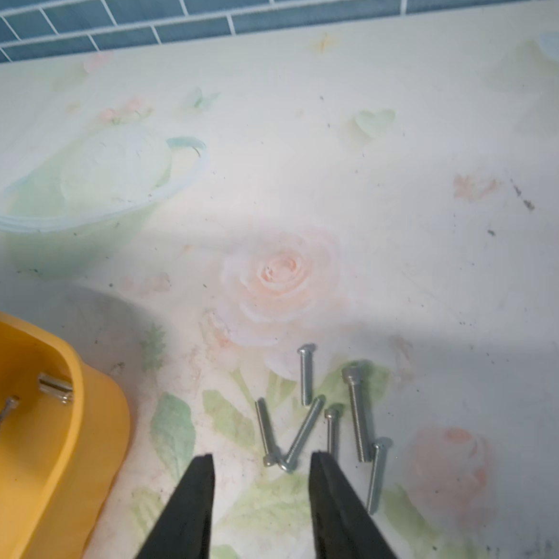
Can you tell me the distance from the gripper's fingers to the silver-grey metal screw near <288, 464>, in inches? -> 4.1 in.
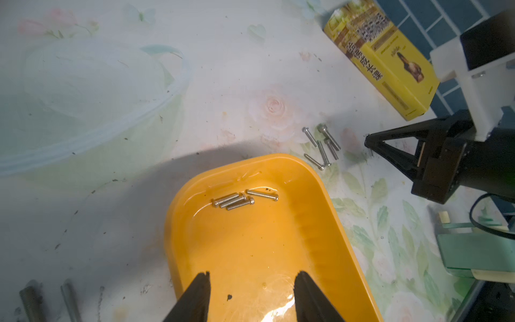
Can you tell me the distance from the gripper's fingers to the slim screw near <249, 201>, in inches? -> 5.3 in.
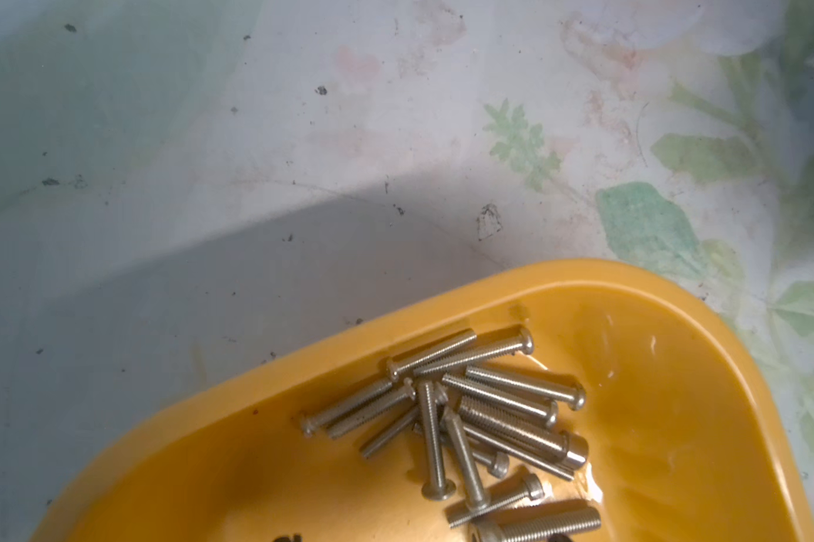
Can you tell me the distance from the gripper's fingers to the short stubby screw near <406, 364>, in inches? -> 2.1 in.
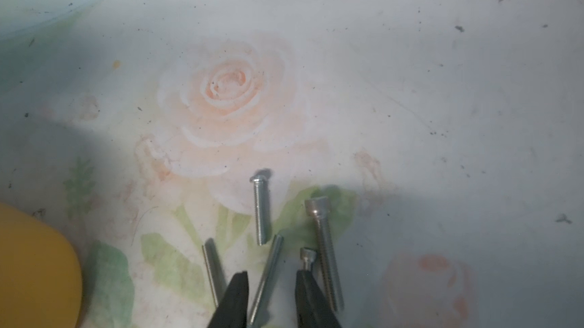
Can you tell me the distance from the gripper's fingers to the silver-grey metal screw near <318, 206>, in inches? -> 1.7 in.
